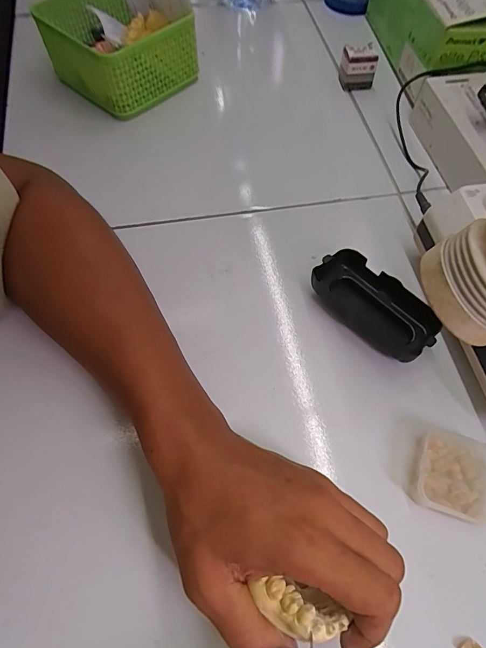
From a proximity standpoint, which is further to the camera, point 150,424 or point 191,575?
point 150,424

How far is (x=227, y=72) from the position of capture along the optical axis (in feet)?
2.121

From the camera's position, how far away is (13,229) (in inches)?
11.02

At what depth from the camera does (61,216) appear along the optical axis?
0.948ft

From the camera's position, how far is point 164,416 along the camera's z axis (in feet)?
0.738

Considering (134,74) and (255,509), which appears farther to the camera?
(134,74)

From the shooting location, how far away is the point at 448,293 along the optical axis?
7.52 inches

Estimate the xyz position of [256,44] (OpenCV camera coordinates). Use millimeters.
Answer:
(25, -421, 654)

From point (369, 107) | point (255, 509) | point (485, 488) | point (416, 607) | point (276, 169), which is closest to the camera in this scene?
point (255, 509)

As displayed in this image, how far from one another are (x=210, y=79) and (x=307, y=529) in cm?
65.1

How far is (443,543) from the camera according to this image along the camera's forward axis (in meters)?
0.233

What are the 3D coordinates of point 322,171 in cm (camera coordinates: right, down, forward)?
(19.3, -34.9, 95.1)

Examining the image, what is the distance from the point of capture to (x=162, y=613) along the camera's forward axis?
0.216 metres

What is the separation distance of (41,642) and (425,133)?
0.573 m

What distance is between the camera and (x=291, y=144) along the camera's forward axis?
871 mm

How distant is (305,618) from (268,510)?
2.19 inches

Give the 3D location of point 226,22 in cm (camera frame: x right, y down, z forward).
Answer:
(-2.2, -44.4, 64.5)

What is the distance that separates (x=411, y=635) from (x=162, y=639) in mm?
154

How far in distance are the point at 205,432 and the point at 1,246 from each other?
0.634 ft

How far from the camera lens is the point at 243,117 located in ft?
2.480

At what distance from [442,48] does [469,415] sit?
0.398 metres

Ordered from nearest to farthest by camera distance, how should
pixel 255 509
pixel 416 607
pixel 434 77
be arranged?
1. pixel 255 509
2. pixel 416 607
3. pixel 434 77

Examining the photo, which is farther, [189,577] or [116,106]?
[116,106]
